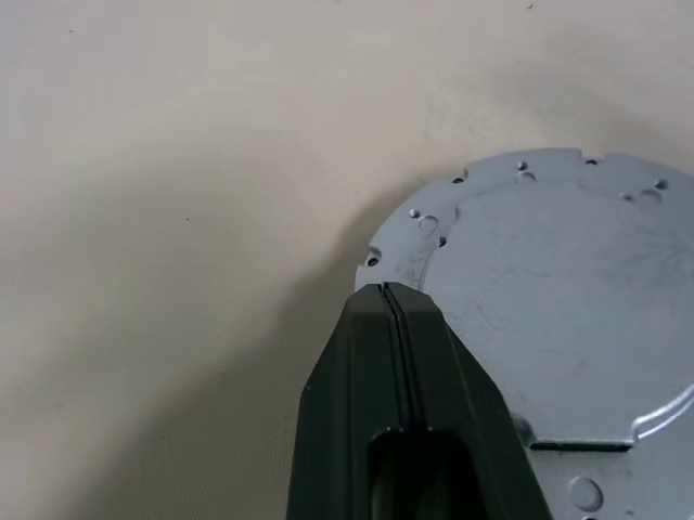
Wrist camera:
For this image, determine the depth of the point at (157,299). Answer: About 12.7 cm
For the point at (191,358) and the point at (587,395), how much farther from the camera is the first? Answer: About 3.9 cm
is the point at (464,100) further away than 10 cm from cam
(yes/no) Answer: Yes
